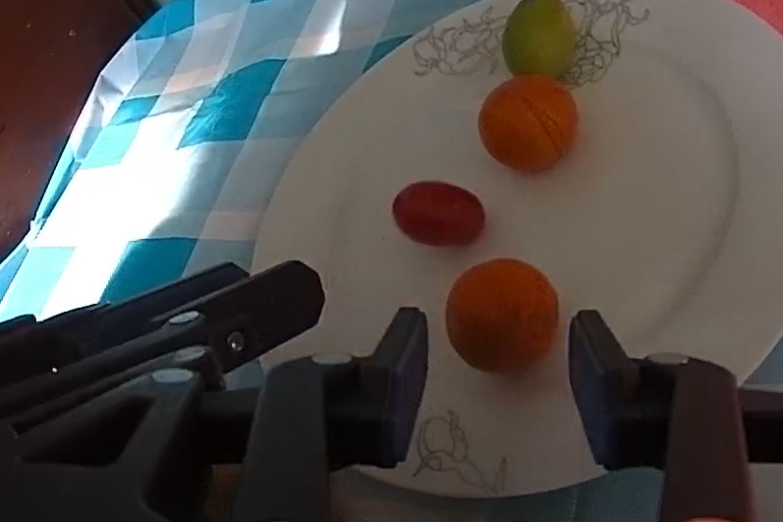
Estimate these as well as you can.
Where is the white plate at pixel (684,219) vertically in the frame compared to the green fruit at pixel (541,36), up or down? down
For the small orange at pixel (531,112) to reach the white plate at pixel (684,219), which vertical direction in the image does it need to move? down
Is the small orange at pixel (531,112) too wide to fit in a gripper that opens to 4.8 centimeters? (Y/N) N
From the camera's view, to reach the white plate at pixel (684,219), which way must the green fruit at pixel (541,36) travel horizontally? right
